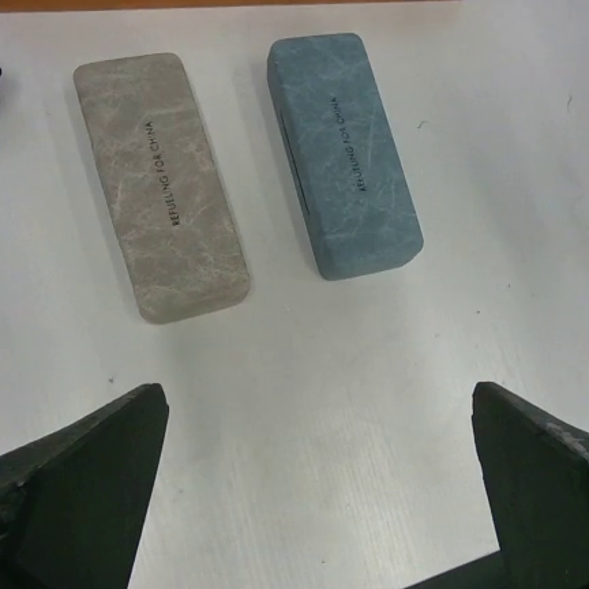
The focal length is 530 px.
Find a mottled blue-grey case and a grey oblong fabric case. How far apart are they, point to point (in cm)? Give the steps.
Mottled blue-grey case: at (357, 205), depth ≈ 33.6 cm
Grey oblong fabric case: at (154, 157), depth ≈ 31.1 cm
Gap across the image ≈ 12.3 cm
Depth gap = 33.6 - 31.1 = 2.5 cm
Distance = √(gap across the image² + depth gap²) = √(12.3² + 2.5²) = 12.6 cm
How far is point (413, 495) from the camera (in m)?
0.348
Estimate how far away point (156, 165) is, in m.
0.310
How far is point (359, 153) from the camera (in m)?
0.342
